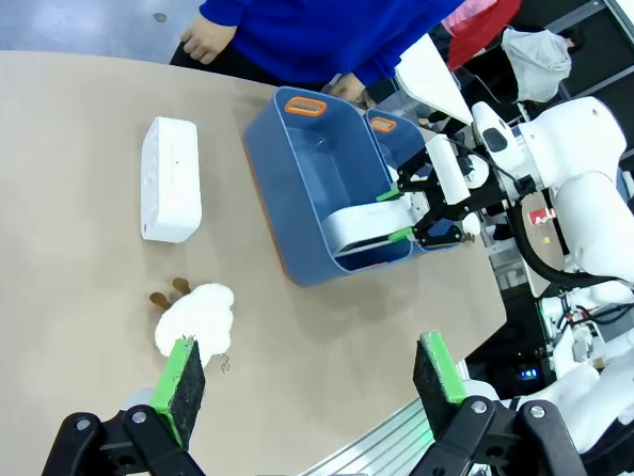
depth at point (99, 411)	12.1 inches
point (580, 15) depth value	111.6 inches
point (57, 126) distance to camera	14.4 inches
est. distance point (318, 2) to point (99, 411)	25.8 inches
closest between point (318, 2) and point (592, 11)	point (318, 2)
